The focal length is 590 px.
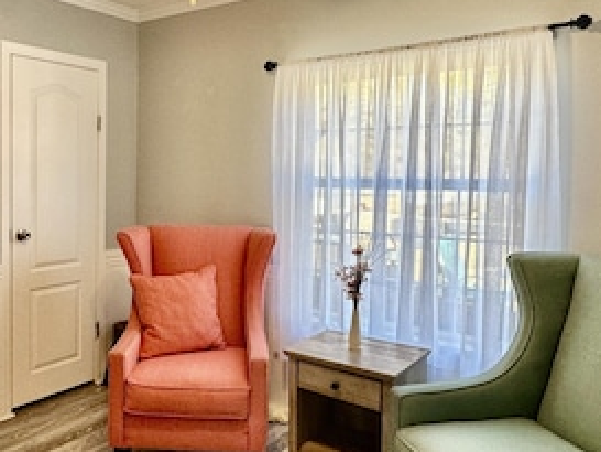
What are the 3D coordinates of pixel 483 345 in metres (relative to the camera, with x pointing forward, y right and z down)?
(2.65, 0.74, 0.50)

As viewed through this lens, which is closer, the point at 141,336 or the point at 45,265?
the point at 141,336

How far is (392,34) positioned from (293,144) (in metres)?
0.71

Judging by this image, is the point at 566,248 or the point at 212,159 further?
the point at 212,159

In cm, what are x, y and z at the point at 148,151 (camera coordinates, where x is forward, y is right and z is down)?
(368, -100, -49)

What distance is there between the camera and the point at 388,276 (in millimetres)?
2879

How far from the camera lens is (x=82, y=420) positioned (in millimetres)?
3082

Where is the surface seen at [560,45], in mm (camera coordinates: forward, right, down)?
(2502, 1004, -724)

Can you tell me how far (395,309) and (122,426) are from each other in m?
1.34

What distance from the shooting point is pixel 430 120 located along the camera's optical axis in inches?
108

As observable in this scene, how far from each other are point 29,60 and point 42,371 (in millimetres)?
1773

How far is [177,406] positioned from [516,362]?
1.30 metres

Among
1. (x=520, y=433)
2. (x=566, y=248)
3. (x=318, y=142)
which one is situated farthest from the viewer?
(x=318, y=142)

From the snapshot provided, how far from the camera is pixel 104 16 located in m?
3.44

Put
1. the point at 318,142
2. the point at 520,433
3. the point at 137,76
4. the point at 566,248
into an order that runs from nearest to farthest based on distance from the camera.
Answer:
the point at 520,433
the point at 566,248
the point at 318,142
the point at 137,76

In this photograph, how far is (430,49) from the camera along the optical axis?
2717mm

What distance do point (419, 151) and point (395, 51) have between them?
480 millimetres

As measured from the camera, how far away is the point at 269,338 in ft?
10.8

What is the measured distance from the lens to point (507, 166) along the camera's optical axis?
2.58 m

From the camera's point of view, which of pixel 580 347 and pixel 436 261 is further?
pixel 436 261

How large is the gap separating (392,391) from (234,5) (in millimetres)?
2261

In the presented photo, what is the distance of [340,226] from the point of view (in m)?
3.00

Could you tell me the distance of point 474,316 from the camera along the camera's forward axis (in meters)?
2.67
